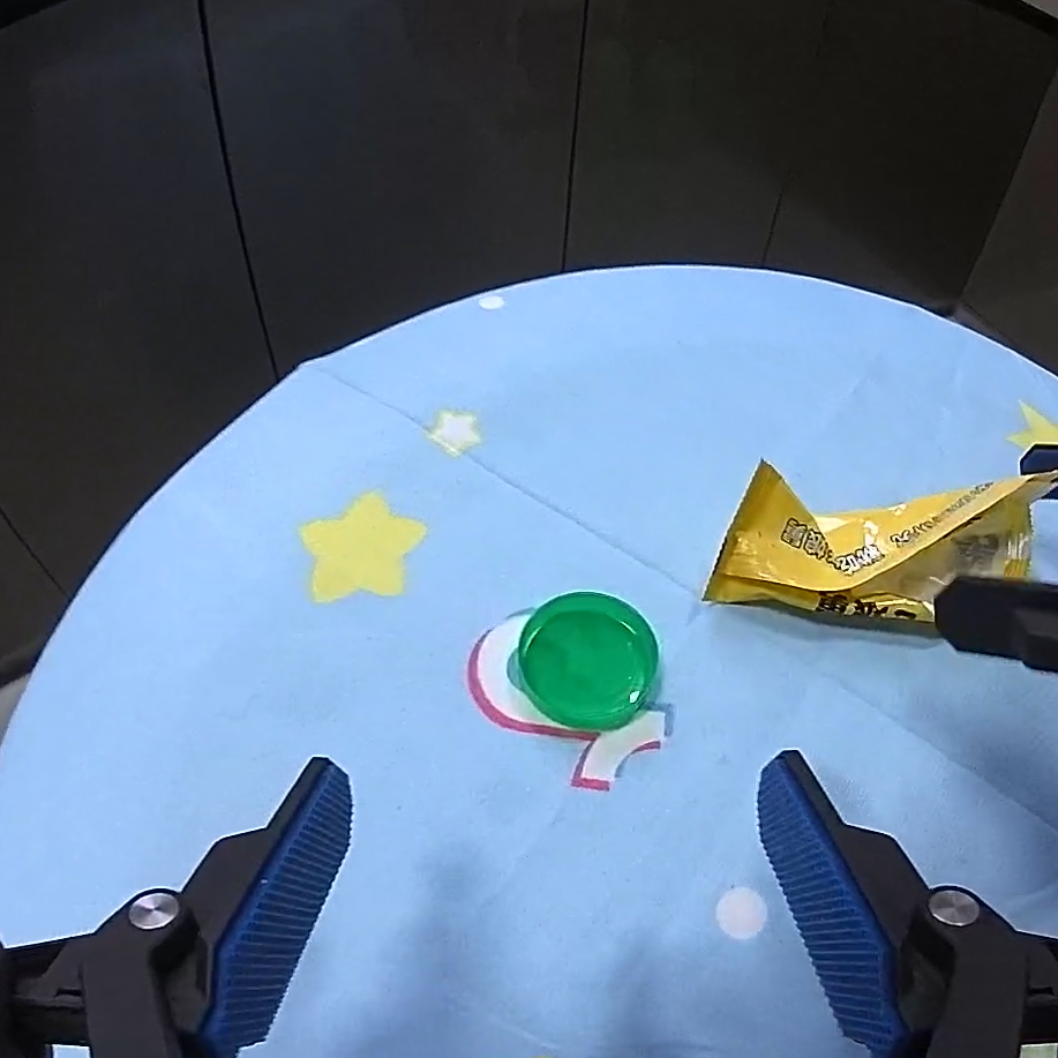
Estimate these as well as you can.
<question>Quick check: width of the green bottle cap at (588, 648)? Roughly is fine. Use a full sentence.</question>
<answer>To fit around the green bottle cap at (588, 648), the fingers should spread 38 mm.</answer>
<question>Between the green bottle cap at (588, 648) and the gold wrapper at (877, 561), what's the distance? Roughly is fine. Use a full sentence.</question>
<answer>The actual distance between the green bottle cap at (588, 648) and the gold wrapper at (877, 561) is close to 90 mm.</answer>
